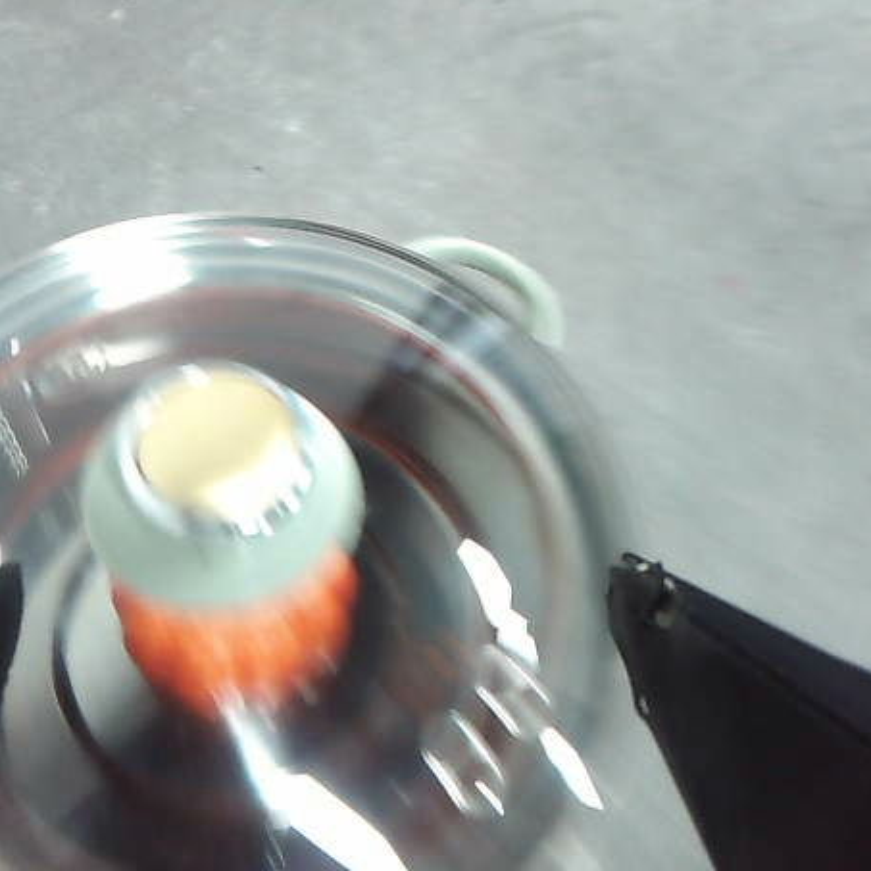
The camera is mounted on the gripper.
(1) If the end effector should aim straight at the lid seen at column 414, row 708, what in-plane move is needed? Roughly is fine. Don't use digits.
Solution: Thirty-five millimetres right; one hundred forty-five millimetres down
(2) Along the tool's pointing axis, how far past the tip is the lid seen at column 414, row 708? Roughly is fine. Don't use digits.
Solution: One hundred fifty millimetres
